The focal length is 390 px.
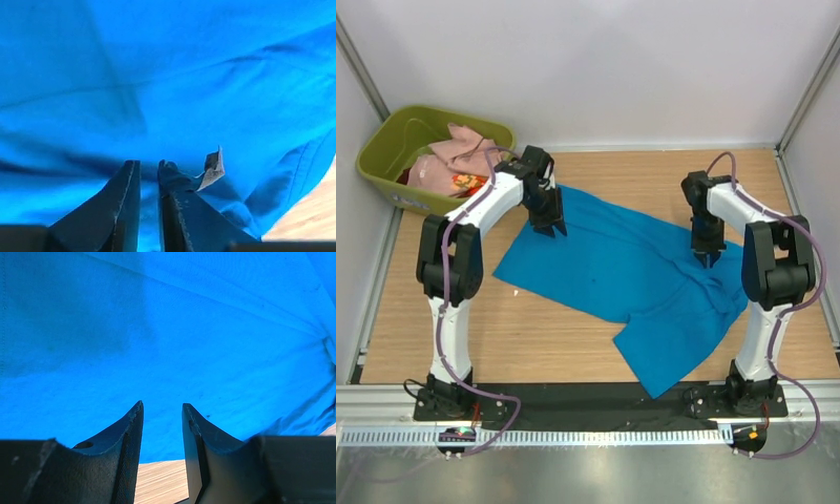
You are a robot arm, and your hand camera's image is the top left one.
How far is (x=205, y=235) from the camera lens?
0.08 m

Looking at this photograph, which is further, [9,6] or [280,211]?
[280,211]

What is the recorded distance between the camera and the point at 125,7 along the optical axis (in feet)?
0.43

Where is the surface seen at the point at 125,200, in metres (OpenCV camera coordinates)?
(-0.011, 0.020, 0.103)

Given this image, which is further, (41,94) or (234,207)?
(234,207)

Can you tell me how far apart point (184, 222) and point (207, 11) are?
0.08 m

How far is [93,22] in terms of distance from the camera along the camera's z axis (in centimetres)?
13.1

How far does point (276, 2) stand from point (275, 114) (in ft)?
0.18

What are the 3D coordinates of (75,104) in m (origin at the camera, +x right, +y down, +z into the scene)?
(-0.037, -0.008, 0.154)

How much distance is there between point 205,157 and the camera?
0.19 metres

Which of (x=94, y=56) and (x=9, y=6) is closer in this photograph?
(x=9, y=6)

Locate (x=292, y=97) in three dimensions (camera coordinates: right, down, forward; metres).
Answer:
(0.054, -0.013, 0.171)

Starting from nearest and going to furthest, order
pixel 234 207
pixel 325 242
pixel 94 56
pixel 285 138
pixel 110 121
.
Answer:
pixel 325 242
pixel 94 56
pixel 110 121
pixel 285 138
pixel 234 207

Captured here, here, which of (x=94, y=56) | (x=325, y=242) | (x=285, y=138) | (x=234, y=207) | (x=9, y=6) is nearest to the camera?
(x=325, y=242)

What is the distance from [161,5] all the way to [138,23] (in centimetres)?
1.0

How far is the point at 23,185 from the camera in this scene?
0.559ft

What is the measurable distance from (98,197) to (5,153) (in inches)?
3.05

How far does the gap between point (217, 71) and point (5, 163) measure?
0.319 ft

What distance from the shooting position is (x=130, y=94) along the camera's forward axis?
0.512ft

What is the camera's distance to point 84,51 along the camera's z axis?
0.452 feet

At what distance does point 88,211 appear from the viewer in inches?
3.68

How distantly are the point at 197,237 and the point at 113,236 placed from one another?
1.7cm

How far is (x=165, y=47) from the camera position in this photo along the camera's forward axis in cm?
14.3
